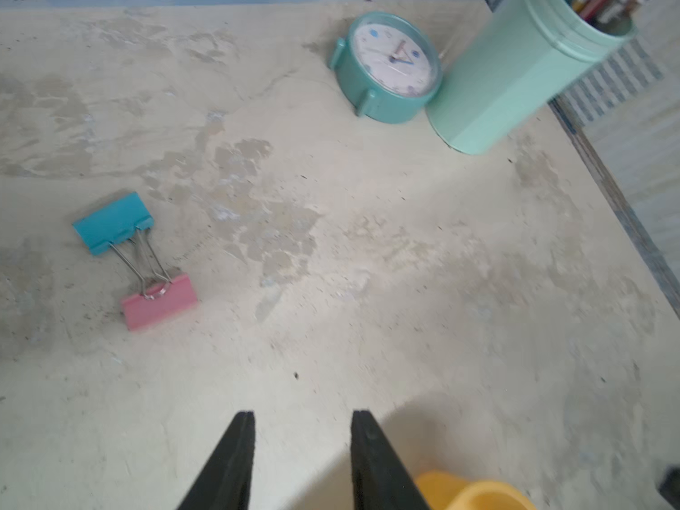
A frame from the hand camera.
distance from camera to the round teal alarm clock @ (384, 63)? Use inches. No need to be exact.
14

In image terms, is the round teal alarm clock @ (384, 63) left of the end effector? Yes or no?
no

